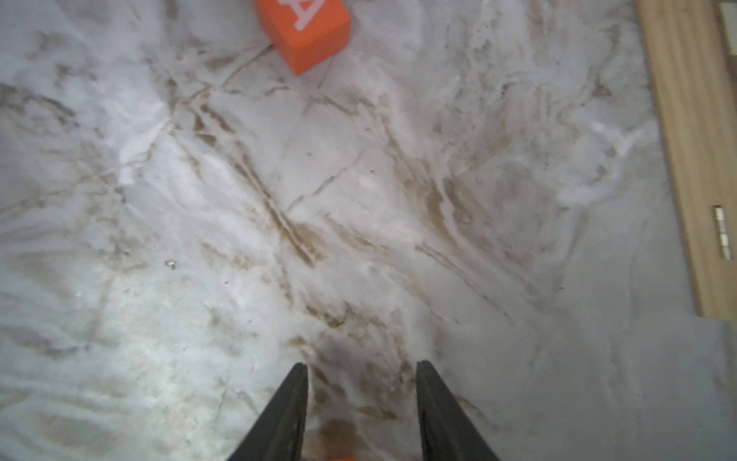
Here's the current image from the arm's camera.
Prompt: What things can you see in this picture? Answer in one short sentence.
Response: An orange block with a white marking, part of a light wooden object, dark gripper fingers and a bit of something orange between them, all over a marbled surface.

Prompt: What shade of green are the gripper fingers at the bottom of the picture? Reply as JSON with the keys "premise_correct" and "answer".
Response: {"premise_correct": false, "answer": "The gripper fingers are not green; they are black."}

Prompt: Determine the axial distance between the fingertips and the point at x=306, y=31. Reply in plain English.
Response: The point at x=306, y=31: 6.6cm.

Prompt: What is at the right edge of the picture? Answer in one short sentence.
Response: It is part of a light wooden object that looks like a frame or box, with a small metallic piece on it.

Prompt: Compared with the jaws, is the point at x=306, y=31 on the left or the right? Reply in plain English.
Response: Easy: left.

